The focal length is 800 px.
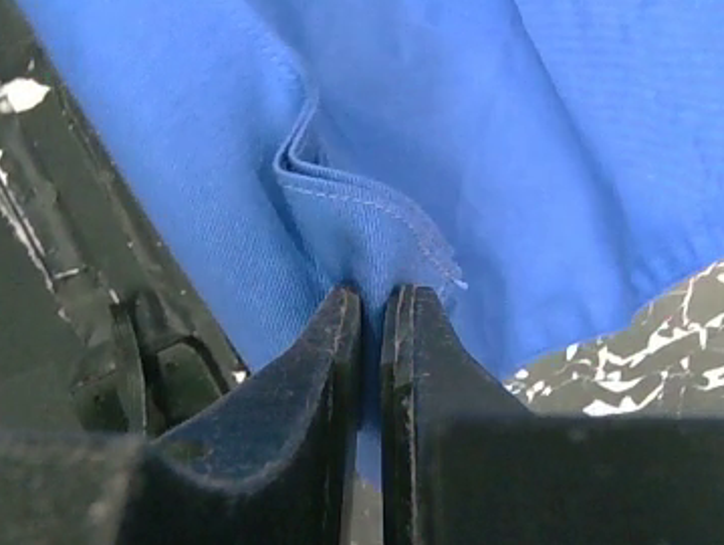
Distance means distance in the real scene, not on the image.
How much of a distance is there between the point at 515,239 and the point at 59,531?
300mm

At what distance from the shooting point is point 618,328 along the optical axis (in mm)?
339

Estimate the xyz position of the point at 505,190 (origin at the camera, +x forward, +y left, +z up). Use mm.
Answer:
(318, -58, 33)

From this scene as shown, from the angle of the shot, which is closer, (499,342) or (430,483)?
(430,483)

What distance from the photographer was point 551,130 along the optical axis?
31.3 cm

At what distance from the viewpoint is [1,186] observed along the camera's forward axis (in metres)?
0.371

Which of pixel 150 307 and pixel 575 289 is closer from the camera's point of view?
pixel 575 289

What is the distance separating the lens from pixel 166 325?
37.8 centimetres

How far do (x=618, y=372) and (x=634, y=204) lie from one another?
0.077 m

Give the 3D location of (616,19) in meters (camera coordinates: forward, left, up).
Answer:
(0.306, -0.102, 0.102)

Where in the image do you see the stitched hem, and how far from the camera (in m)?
[362, 227], 0.138 m

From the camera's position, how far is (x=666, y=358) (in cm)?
34.4

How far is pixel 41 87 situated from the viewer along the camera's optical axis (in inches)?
14.08

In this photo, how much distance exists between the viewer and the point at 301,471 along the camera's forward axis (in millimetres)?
68

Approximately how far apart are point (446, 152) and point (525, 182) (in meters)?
0.034

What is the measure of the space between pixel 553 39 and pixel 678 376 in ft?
0.517

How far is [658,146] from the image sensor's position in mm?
315

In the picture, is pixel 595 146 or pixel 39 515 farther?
pixel 595 146
